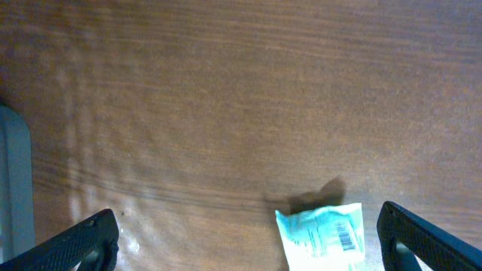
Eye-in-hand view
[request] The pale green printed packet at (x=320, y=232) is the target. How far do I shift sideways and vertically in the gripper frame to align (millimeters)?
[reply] Shift 70 mm right and 99 mm down.
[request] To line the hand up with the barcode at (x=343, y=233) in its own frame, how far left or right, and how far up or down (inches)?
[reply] Move 3.6 in right and 3.9 in down.
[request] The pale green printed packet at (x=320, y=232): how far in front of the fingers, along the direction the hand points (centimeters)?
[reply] Approx. 8.5 cm.
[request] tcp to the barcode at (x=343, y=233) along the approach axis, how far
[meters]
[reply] 0.083 m from the fingertips.
